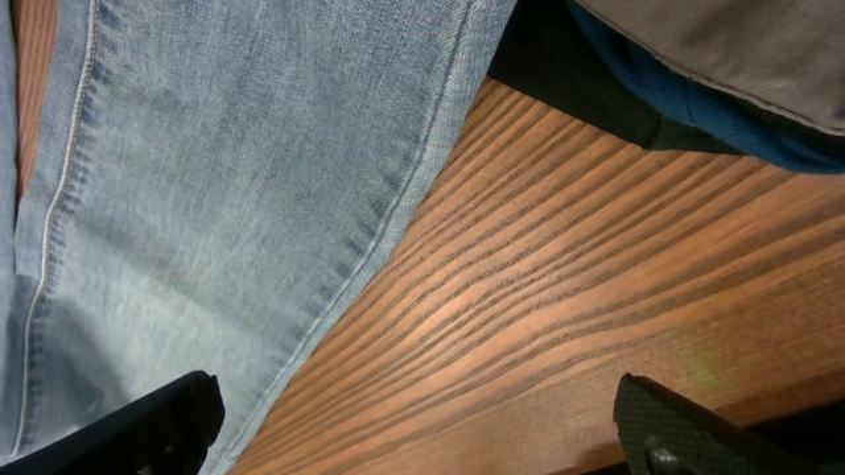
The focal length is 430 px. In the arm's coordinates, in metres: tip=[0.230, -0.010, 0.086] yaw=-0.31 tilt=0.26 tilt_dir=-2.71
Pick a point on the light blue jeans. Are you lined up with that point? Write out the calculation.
Light blue jeans: pixel (254, 118)
Where the gripper would land: (466, 187)
Gap right in the picture ≈ -0.090 m
Gap up in the picture ≈ 0.023 m
Picture right, in the arm's axes = (cos(yaw), sin(yaw)) = (cos(-0.31), sin(-0.31)) = (0.952, -0.305)
Picture up, in the arm's axes = (-sin(yaw), cos(yaw)) = (0.305, 0.952)
Move = gap right × picture right + gap up × picture up = -0.090 × (0.952, -0.305) + 0.023 × (0.305, 0.952) = (-0.079, 0.049) m
New position = tip + move = (0.230, -0.010) + (-0.079, 0.049) = (0.151, 0.039) m
Length of the move = √((-0.079)² + 0.049²) = 0.093 m
Lined up (within 0.02 m)? 0.093 ≥ 0.02, so no
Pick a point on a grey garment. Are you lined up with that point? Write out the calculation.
Grey garment: pixel (758, 48)
Where the gripper would land: (466, 187)
Gap right in the picture ≈ 0.065 m
Gap up in the picture ≈ 0.064 m
Picture right, in the arm's axes = (cos(yaw), sin(yaw)) = (cos(-0.31), sin(-0.31)) = (0.952, -0.305)
Picture up, in the arm's axes = (-sin(yaw), cos(yaw)) = (0.305, 0.952)
Move = gap right × picture right + gap up × picture up = 0.065 × (0.952, -0.305) + 0.064 × (0.305, 0.952) = (0.081, 0.041) m
New position = tip + move = (0.230, -0.010) + (0.081, 0.041) = (0.311, 0.031) m
Length of the move = √(0.081² + 0.041²) = 0.091 m
Lined up (within 0.02 m)? 0.091 ≥ 0.02, so no
